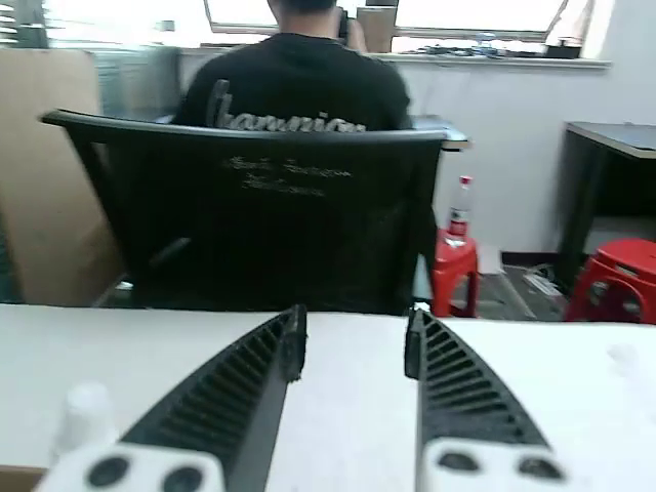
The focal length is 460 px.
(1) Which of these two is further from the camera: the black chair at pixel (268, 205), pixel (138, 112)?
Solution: pixel (138, 112)
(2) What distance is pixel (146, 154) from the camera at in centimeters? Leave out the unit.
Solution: 53.9
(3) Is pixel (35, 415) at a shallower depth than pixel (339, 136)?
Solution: yes
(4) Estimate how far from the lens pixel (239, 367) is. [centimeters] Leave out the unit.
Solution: 10.3
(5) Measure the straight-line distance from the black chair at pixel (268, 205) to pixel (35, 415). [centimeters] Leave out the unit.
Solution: 31.7
